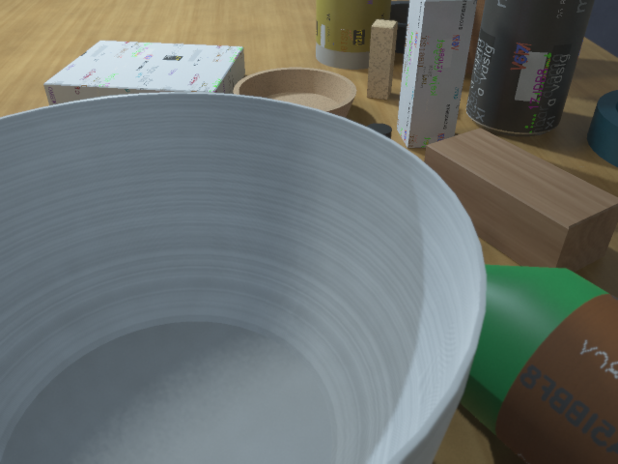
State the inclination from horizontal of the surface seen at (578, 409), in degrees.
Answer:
54
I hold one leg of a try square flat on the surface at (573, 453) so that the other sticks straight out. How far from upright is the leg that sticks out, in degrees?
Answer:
75
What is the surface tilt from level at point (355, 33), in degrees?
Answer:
90
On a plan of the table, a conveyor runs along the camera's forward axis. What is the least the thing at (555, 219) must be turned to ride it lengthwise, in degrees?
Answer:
32
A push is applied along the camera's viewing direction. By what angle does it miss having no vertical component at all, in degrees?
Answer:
36
